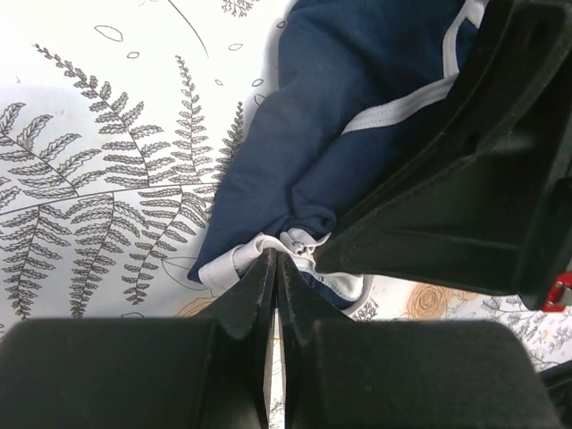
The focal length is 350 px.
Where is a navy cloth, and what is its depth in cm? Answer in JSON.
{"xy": [354, 55], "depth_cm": 14.7}
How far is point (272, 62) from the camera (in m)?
0.141
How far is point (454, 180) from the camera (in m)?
0.125
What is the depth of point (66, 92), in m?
0.115
